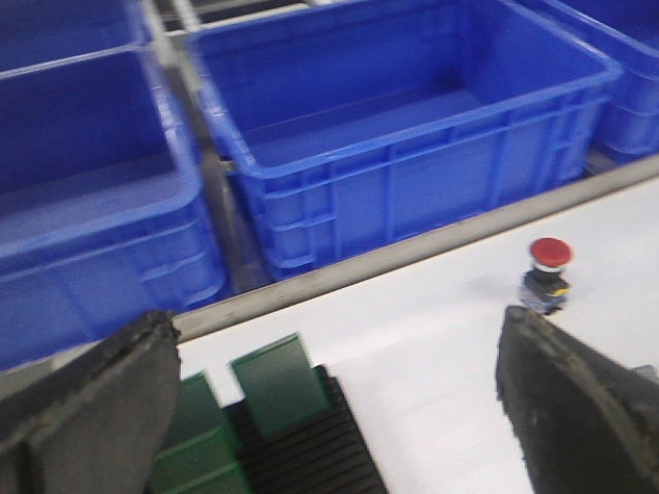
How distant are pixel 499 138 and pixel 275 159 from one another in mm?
311

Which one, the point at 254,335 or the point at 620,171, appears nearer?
the point at 254,335

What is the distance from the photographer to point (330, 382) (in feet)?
1.477

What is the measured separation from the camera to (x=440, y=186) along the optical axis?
556 mm

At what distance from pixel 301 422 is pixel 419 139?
0.919 ft

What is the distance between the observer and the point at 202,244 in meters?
0.495

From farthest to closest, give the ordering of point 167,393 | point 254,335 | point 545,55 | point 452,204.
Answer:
1. point 545,55
2. point 452,204
3. point 254,335
4. point 167,393

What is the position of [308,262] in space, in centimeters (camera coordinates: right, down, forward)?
(-2.3, 1.7, 55.7)

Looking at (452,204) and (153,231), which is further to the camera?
(452,204)

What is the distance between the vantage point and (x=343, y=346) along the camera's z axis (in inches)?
20.53

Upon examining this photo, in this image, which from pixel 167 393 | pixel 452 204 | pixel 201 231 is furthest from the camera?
pixel 452 204

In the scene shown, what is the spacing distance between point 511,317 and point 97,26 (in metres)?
0.974

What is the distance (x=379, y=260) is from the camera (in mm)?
586

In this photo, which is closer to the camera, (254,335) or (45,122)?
(254,335)

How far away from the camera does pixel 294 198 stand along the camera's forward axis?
48.6cm

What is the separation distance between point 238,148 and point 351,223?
14.4 cm

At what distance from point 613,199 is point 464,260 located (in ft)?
0.730

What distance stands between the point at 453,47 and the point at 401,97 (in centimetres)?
11.0

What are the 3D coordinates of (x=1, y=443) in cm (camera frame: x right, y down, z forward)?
(-3.9, 2.3, 6.2)

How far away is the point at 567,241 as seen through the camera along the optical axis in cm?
59.8

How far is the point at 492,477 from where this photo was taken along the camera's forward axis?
0.408 meters

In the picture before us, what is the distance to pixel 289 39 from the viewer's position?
690mm

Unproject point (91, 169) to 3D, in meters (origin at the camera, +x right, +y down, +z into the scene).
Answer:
(-0.334, -0.110, 0.719)
